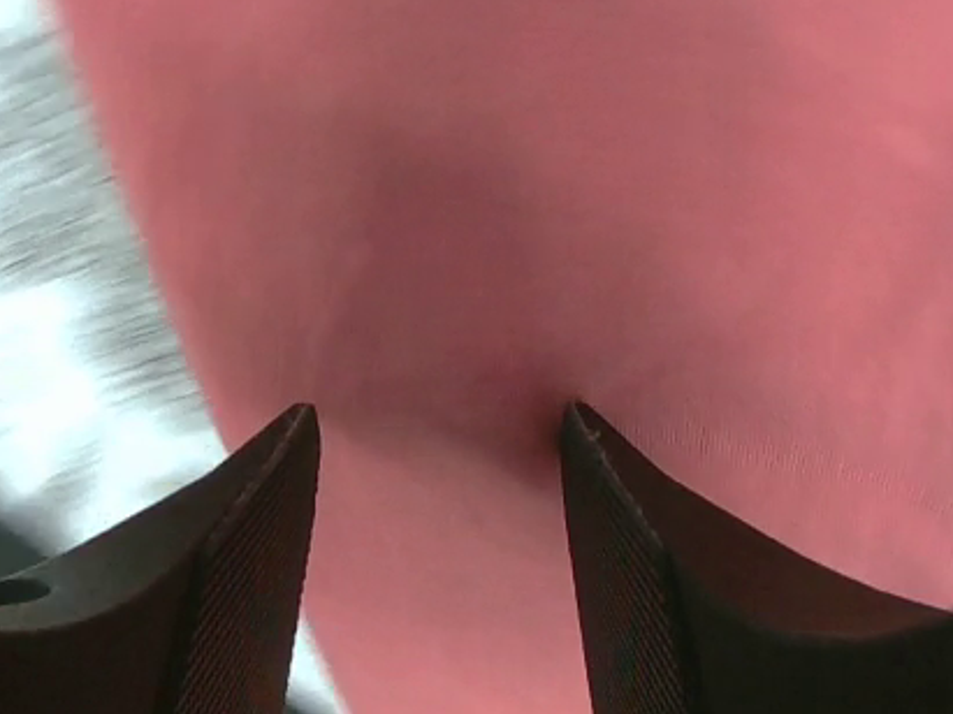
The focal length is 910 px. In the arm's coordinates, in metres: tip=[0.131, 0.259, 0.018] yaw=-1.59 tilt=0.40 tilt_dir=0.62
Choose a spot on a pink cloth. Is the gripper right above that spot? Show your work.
Pink cloth: at (710, 89)
Spot straight below the gripper: (444, 406)
Offset right in the image ≈ 0.035 m
Offset up in the image ≈ 0.056 m
Image right, in the arm's axes = (cos(yaw), sin(yaw)) = (cos(-1.59), sin(-1.59)) = (-0.019, -1.000)
Image up, in the arm's axes = (-sin(yaw), cos(yaw)) = (1.000, -0.019)
Move = offset right × image right + offset up × image up = 0.035 × (-0.019, -1.000) + 0.056 × (1.000, -0.019) = (0.055, -0.036) m
Target = tip + move = (0.131, 0.259) + (0.055, -0.036) = (0.186, 0.223) m
Distance to move = √(0.055² + (-0.036)²) = 0.066 m
Lined up (within 0.02 m)? 0.066 ≥ 0.02, so no
